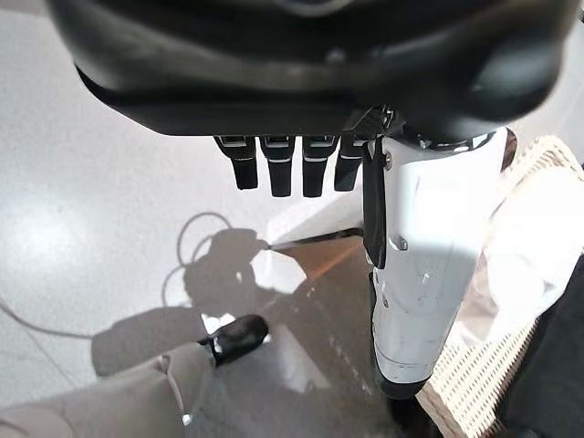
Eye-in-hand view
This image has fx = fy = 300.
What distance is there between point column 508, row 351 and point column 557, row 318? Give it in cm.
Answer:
~7.7 cm
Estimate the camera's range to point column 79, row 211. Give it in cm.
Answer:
~54.2 cm
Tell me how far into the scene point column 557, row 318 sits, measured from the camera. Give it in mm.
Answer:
~353 mm
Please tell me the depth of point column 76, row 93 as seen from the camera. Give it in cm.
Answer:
~61.3 cm
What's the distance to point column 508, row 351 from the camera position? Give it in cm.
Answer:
~33.9 cm
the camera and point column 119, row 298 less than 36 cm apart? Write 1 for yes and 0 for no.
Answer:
0
